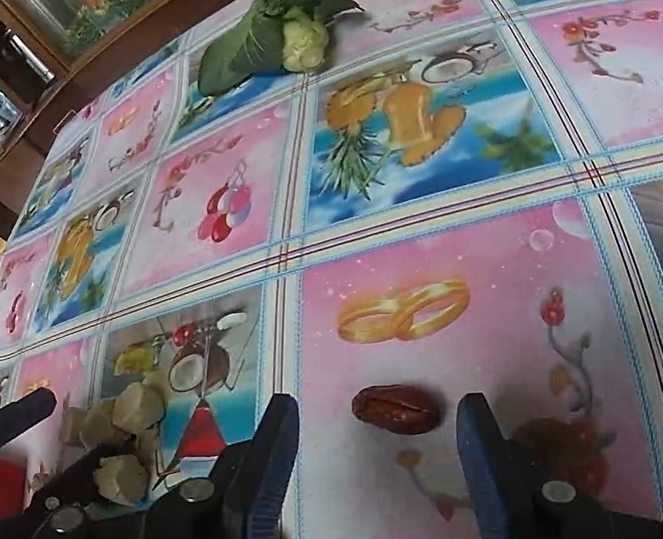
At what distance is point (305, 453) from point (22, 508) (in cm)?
24.7

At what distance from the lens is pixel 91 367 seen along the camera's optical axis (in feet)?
0.829

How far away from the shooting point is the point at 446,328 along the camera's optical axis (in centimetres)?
15.8

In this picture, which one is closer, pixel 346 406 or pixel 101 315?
pixel 346 406

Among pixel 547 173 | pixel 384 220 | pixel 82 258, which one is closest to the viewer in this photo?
pixel 547 173

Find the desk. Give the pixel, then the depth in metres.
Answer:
(527,163), 0.178 metres

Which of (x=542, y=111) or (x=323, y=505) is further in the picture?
(x=542, y=111)

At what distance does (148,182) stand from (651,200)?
0.335 meters

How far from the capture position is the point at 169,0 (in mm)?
992

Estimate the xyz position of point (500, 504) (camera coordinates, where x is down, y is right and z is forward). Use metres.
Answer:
(0.044, 0.031, 0.072)

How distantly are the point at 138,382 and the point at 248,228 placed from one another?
0.325ft

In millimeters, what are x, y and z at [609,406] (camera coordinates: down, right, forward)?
(42, 86, 117)

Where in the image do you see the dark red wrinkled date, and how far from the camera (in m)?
(397,408), 0.140 m

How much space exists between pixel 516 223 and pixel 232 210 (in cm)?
15.8

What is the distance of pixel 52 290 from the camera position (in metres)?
0.340

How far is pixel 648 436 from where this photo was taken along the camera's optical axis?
0.105 metres

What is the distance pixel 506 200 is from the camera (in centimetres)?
17.3

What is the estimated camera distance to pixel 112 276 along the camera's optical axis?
29.2cm

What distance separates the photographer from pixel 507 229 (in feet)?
0.545
